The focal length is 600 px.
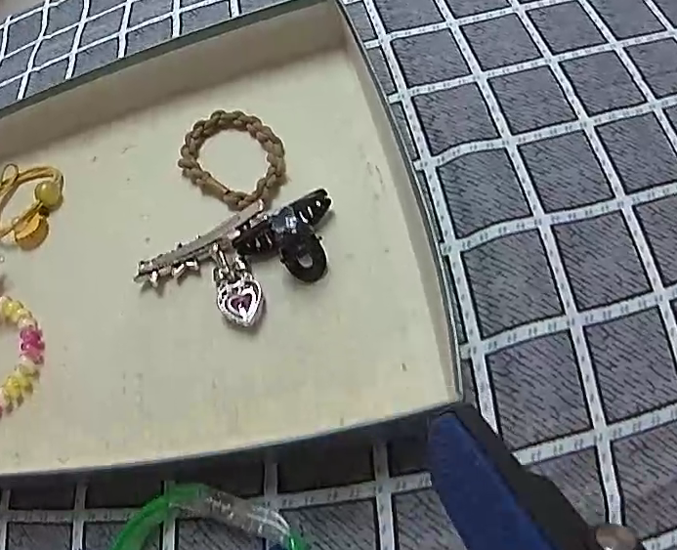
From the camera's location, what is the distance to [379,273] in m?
0.24

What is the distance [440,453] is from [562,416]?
99 mm

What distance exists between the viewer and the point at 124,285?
25.5 centimetres

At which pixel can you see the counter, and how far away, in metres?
(630,181), 0.235 metres

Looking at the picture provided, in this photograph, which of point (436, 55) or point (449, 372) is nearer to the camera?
point (449, 372)

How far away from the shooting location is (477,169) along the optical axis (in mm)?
250

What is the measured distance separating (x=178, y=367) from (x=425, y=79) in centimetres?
17.8

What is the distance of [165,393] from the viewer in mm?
227

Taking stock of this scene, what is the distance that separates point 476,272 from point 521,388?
0.05 metres

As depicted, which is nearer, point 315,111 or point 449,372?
point 449,372

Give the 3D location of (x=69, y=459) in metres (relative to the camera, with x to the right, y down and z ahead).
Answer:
(-0.105, 0.077, 0.219)

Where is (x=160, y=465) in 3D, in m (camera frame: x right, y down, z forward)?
(-0.055, 0.063, 0.182)

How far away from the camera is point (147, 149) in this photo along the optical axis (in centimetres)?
29.4

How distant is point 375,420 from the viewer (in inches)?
6.86

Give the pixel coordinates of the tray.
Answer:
[405,200]

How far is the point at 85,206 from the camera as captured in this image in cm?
28.3

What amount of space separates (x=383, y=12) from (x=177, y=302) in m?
0.20

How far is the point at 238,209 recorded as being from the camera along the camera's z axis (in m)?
0.26

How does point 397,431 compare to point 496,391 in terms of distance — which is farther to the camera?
point 496,391
